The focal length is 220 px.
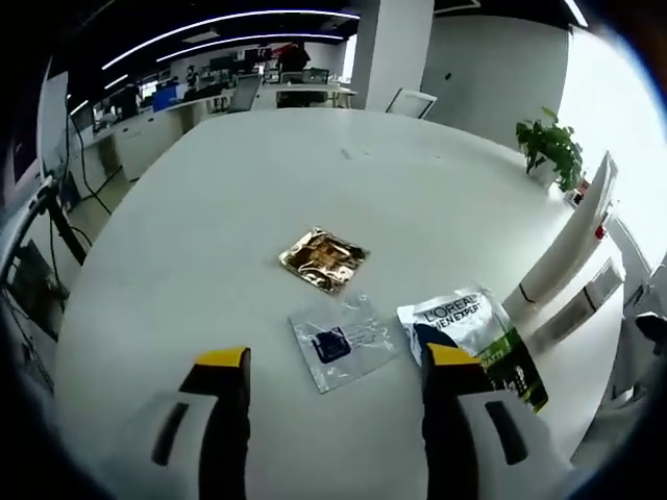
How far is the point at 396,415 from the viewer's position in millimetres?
113

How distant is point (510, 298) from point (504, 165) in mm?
744

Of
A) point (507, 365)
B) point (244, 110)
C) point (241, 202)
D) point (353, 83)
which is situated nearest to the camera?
point (507, 365)

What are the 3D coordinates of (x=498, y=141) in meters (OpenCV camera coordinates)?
(1.896, -1.275, 1.844)

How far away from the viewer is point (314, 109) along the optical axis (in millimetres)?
744

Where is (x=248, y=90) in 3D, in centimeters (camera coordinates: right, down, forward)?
(-74.9, -133.4, 137.7)

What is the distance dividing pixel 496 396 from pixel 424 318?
0.12 metres

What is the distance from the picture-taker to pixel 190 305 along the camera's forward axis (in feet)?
0.51

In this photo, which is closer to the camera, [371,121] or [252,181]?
[252,181]

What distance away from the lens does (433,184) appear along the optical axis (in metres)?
0.35

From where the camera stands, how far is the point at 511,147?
171.1 cm

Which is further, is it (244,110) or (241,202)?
(244,110)

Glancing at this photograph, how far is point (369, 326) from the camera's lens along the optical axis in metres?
0.16

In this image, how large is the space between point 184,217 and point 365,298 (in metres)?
0.24

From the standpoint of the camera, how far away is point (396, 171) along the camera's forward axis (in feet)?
1.21

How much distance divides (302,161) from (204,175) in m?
0.17

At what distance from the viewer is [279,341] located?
5.77 inches

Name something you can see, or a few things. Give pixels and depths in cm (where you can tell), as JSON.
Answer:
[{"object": "potted plant", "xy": [552, 146]}, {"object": "clear sachet", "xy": [342, 341]}, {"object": "gold foil sachet", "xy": [324, 259], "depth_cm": 20.5}, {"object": "silver-and-green sachet", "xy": [470, 333], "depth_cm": 15.4}, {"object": "white table", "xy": [250, 198], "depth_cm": 26.9}]
